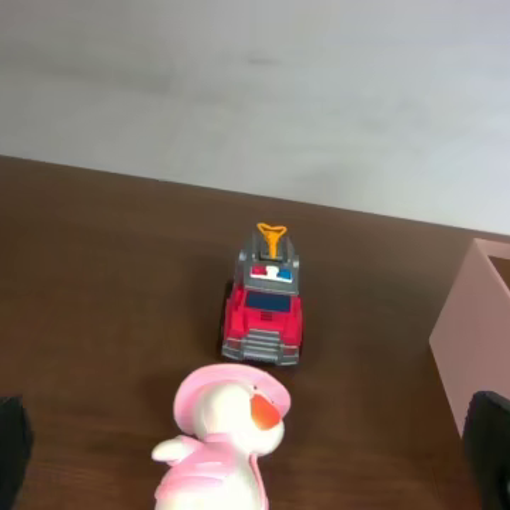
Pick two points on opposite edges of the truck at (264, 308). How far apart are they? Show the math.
Physical span: about 10.4 cm
Edges: (259, 360), (272, 227)
Span in pixels = sqrt((272 - 259)^2 + (360 - 227)^2) = 134 px
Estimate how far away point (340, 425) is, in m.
0.303
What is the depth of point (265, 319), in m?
0.323
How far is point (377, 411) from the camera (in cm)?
31.9
